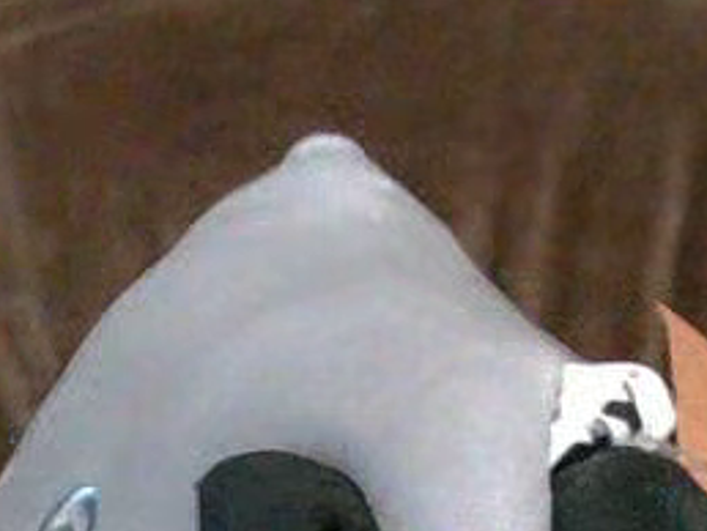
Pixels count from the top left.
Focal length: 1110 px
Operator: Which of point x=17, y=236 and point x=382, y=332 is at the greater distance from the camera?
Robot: point x=17, y=236
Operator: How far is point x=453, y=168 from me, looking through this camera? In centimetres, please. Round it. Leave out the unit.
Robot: 47
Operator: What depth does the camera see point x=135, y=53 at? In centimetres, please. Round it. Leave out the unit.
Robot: 50
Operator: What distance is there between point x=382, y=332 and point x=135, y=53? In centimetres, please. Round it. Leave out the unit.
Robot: 42
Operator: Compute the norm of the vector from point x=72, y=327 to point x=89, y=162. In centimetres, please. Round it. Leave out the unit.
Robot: 7
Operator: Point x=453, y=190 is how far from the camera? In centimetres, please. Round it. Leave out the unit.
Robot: 47
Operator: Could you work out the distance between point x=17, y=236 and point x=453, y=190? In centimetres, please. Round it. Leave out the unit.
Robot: 19
